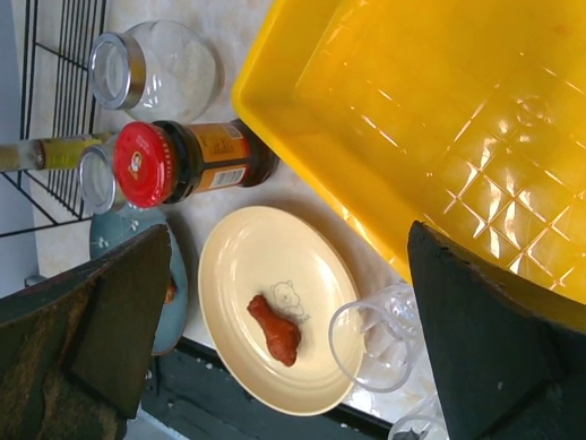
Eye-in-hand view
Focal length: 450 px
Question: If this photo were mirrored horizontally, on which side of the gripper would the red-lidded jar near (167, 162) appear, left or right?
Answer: right

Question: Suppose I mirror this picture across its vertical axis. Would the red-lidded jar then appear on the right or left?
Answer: right

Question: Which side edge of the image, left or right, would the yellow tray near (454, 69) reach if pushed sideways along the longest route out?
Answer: left

